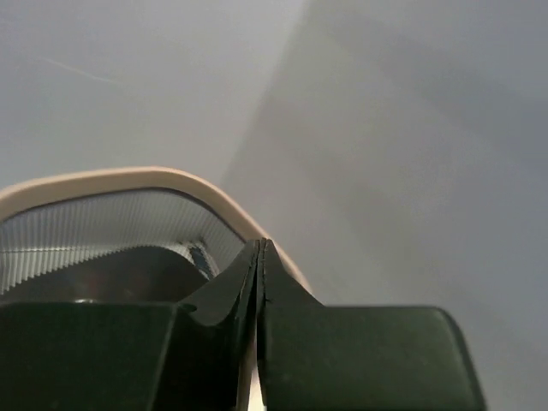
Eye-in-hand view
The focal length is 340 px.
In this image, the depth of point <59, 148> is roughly 21.0 inches.
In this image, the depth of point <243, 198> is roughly 28.3 inches.
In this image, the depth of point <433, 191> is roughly 16.1 inches.
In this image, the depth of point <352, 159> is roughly 19.8 inches.
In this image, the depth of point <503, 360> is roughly 13.7 inches.
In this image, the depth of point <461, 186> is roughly 15.1 inches.
